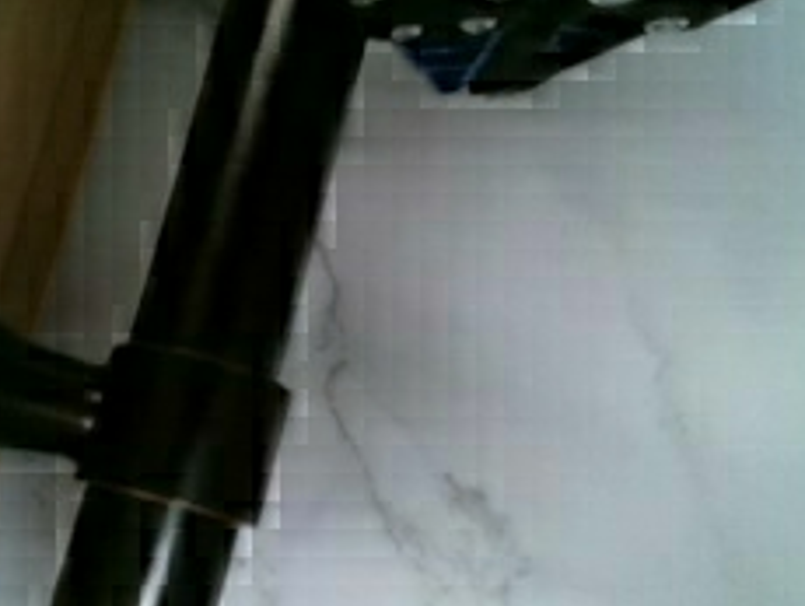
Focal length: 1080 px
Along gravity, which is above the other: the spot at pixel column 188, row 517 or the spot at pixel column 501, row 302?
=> The spot at pixel column 188, row 517.
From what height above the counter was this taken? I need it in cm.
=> 22.8 cm.
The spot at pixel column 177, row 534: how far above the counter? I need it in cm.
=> 9.6 cm.
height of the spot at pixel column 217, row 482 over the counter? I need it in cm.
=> 9.6 cm.
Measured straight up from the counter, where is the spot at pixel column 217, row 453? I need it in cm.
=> 9.6 cm.
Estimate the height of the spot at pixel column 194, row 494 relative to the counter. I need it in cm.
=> 9.7 cm.
